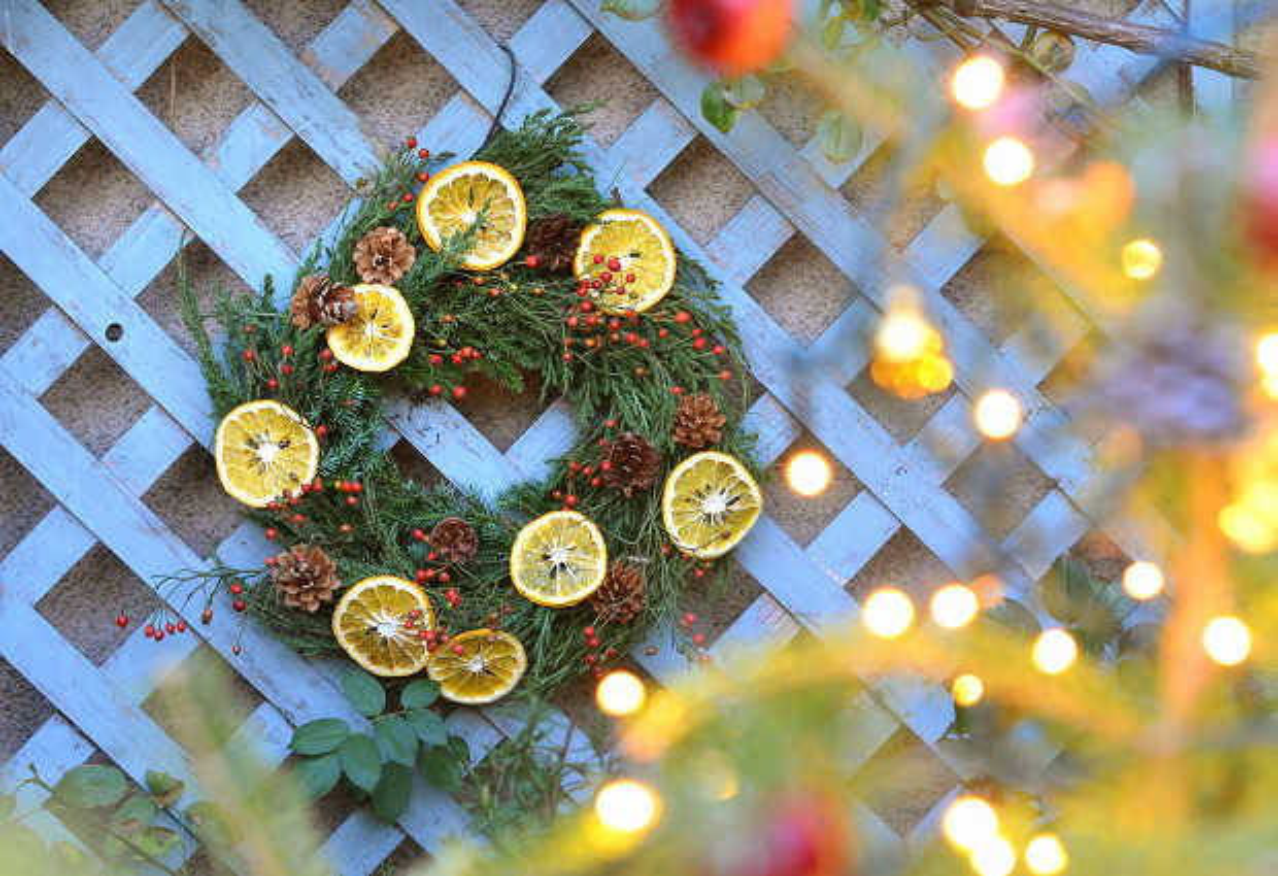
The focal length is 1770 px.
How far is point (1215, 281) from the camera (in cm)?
61.6
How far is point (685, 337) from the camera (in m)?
1.054
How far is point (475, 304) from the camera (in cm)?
103.1
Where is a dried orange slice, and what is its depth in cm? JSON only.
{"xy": [471, 207], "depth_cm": 103.2}
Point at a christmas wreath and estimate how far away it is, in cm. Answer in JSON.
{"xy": [423, 345], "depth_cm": 103.7}
